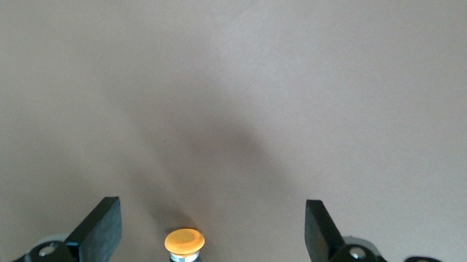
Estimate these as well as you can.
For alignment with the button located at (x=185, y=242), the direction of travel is left.
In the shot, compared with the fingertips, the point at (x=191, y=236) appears lower.
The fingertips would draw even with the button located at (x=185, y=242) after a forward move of 0.126 m.
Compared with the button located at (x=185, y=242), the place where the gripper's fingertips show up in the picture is higher.
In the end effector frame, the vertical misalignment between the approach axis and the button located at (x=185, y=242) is 0.099 m down.
